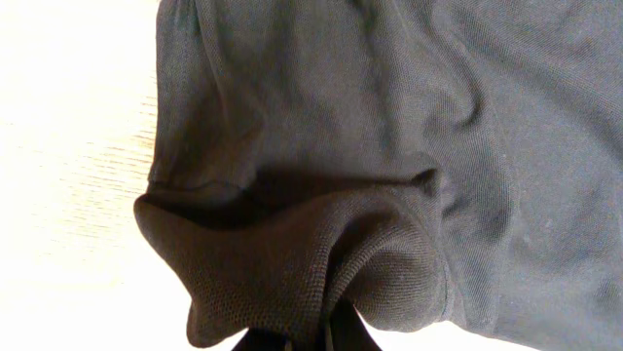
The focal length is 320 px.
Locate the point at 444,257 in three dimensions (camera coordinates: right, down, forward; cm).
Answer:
(7.6, 4.7, 18.0)

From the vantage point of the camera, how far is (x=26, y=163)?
167 mm

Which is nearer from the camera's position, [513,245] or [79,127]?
[79,127]

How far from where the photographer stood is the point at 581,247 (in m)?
0.189

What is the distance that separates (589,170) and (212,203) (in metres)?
0.213

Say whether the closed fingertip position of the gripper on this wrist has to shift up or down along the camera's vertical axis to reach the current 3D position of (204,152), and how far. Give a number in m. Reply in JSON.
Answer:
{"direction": "up", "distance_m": 0.046}

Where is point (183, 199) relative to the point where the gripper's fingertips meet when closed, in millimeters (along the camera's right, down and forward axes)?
(-65, -22, 66)

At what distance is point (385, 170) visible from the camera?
17.3cm

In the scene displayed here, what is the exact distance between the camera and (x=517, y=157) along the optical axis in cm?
17.8

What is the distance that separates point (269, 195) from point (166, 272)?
86 millimetres

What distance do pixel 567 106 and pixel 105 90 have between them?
0.241 metres

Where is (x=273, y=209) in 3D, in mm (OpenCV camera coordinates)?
(-21, 17, 166)

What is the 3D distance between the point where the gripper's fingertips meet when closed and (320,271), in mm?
11

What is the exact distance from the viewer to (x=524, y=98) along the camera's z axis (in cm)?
16.7

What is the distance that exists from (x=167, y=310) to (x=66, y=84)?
14.2 centimetres

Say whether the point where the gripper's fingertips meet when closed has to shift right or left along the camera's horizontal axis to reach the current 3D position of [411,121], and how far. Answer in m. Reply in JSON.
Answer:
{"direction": "right", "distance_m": 0.053}

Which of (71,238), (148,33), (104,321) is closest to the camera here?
(148,33)

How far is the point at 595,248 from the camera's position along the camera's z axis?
190 mm

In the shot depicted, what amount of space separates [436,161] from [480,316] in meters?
0.098

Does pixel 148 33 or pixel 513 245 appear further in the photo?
pixel 513 245

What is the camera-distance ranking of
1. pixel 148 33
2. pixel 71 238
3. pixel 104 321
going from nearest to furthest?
pixel 148 33 < pixel 71 238 < pixel 104 321

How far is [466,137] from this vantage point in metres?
0.171

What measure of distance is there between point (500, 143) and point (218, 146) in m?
0.153

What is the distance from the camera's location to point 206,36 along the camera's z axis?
0.147 m

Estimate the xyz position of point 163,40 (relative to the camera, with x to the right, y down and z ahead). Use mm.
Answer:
(-70, -64, 147)

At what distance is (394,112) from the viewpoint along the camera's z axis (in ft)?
0.530
